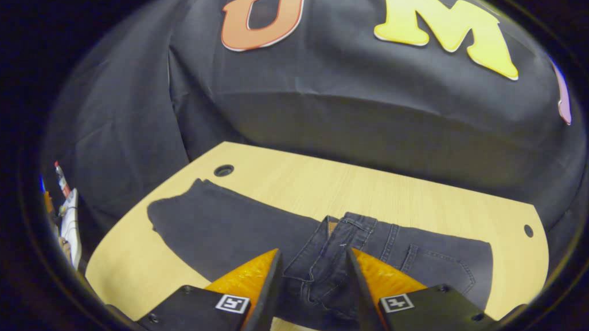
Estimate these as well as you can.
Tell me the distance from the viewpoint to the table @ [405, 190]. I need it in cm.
37.3 cm.
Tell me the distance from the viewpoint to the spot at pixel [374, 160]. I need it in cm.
44.3 cm.
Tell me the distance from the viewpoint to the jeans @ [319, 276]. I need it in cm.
19.0 cm.
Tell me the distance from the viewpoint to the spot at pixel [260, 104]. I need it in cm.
43.6 cm.
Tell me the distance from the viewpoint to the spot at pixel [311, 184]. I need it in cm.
40.7 cm.
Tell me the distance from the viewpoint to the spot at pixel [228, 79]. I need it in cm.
41.3 cm.
